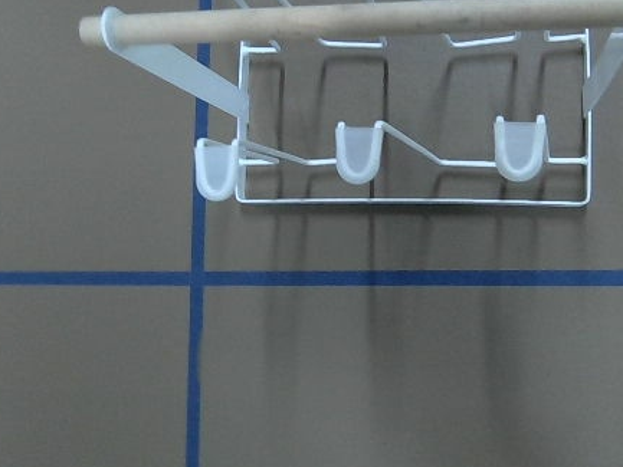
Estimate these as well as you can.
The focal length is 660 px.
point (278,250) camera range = 453 millimetres
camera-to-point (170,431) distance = 469 millimetres
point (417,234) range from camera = 428 millimetres
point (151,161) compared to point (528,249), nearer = Point (528,249)
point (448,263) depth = 422 millimetres
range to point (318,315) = 444 millimetres
